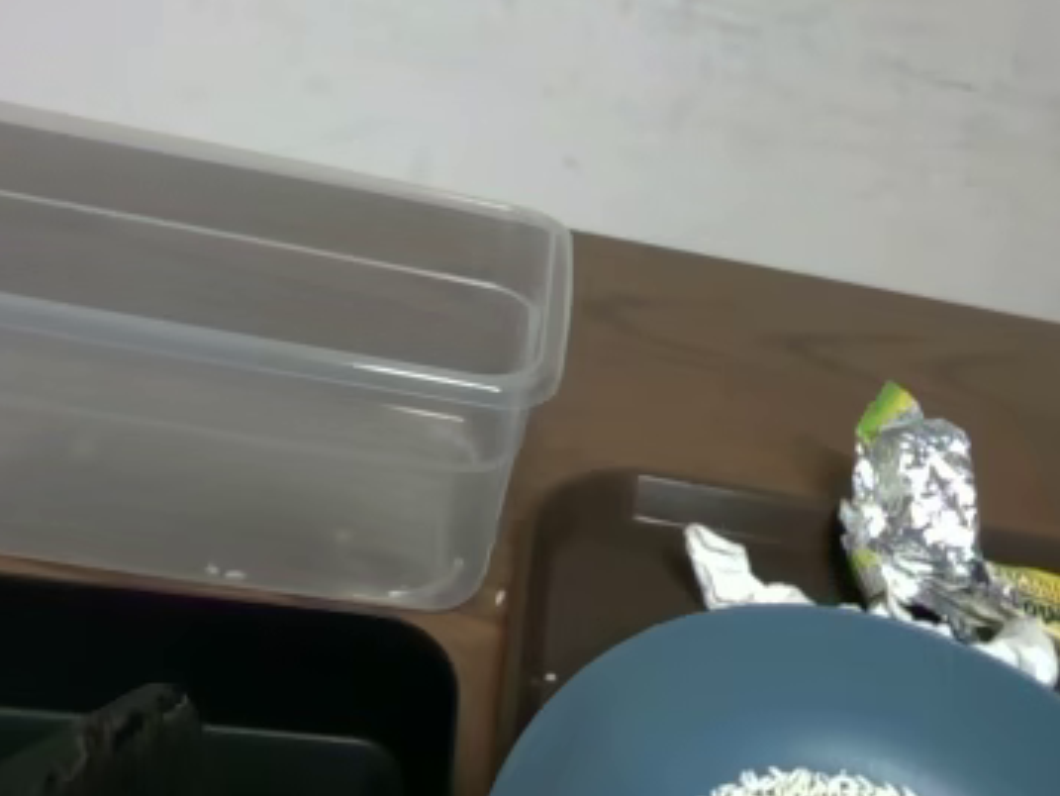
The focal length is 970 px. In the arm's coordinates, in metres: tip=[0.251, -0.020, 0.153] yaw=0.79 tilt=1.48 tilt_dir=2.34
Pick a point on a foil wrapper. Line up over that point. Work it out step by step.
Foil wrapper: at (913, 524)
Where the gripper would land: below the image
Offset right in the image ~ 0.135 m
Offset up in the image ~ 0.220 m
Image right, in the arm's axes = (cos(yaw), sin(yaw)) = (cos(0.79), sin(0.79)) = (0.704, 0.710)
Image up, in the arm's axes = (-sin(yaw), cos(yaw)) = (-0.710, 0.704)
Move = offset right * image right + offset up * image up = 0.135 * (0.704, 0.710) + 0.220 * (-0.710, 0.704) = (-0.061, 0.251) m
Target = tip + move = (0.251, -0.020) + (-0.061, 0.251) = (0.190, 0.231) m
Length of the move = sqrt((-0.061)**2 + 0.251**2) = 0.258 m
Already lined up (within 0.02 m)? 0.258 >= 0.02, so no
